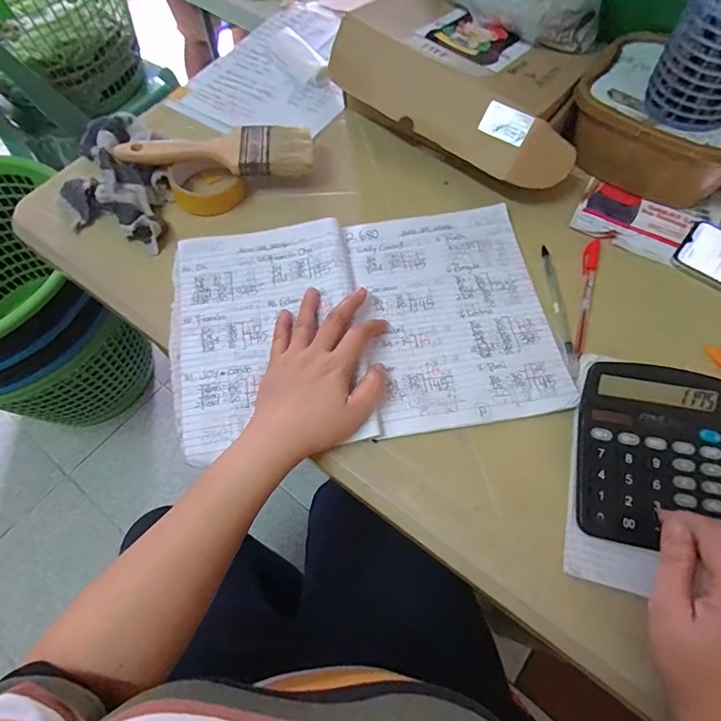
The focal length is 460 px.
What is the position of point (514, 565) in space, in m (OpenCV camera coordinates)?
(0.127, 0.168, 0.374)

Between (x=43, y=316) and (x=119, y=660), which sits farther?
(x=43, y=316)

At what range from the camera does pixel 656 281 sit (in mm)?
481

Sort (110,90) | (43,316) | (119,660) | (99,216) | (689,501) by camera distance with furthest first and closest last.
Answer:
(110,90) > (43,316) > (99,216) > (689,501) > (119,660)

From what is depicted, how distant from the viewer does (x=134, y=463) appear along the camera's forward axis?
43.87 inches

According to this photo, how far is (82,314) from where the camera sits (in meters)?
0.825

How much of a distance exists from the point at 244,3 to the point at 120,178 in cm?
80.2

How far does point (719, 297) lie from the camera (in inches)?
18.33

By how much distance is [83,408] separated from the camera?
1033 millimetres

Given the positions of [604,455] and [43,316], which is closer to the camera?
[604,455]

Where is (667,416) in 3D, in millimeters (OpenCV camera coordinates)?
(259, 47, 384)

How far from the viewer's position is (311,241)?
0.495 m

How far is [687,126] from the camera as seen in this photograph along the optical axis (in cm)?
45.4

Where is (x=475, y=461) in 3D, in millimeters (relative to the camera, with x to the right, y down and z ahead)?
(101, 89, 404)

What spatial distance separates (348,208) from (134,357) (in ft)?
2.417

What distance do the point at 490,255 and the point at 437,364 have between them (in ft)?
0.477

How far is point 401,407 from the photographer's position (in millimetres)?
419

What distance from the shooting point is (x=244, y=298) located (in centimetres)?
47.3

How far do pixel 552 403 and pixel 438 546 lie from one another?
0.537ft

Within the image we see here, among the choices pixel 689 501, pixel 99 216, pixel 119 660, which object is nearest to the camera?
pixel 119 660

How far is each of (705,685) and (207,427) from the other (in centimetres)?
39.7

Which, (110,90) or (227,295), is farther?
(110,90)

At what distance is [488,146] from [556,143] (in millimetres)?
69
